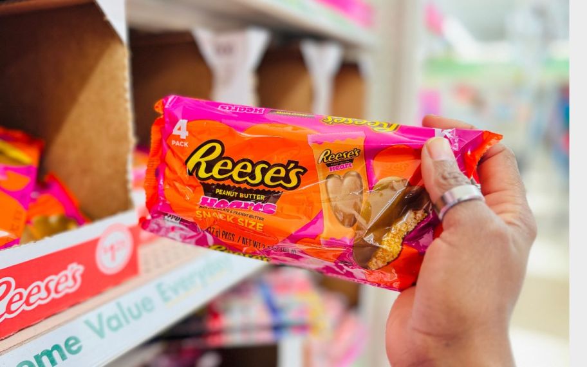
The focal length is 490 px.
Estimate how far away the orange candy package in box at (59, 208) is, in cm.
30.5
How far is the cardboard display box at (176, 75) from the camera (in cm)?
44.0
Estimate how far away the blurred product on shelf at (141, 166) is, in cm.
37.7
